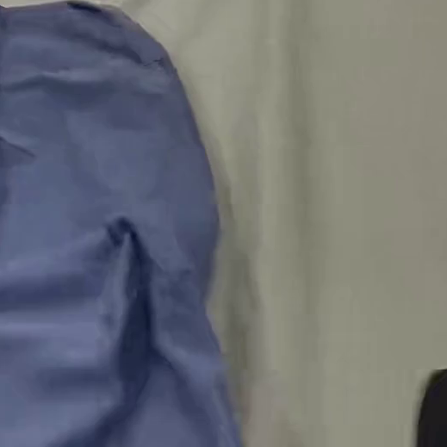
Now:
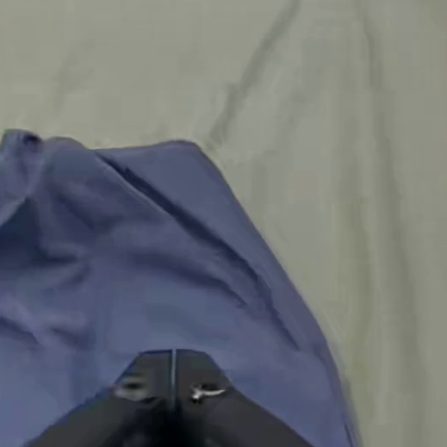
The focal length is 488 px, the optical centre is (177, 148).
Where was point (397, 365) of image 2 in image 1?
out of view
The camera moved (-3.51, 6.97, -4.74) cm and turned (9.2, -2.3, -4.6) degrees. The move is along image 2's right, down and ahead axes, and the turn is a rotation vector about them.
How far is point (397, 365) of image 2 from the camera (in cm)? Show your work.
In image 1: out of view, so can't triangulate
Estimated depth ~ 21.2 cm
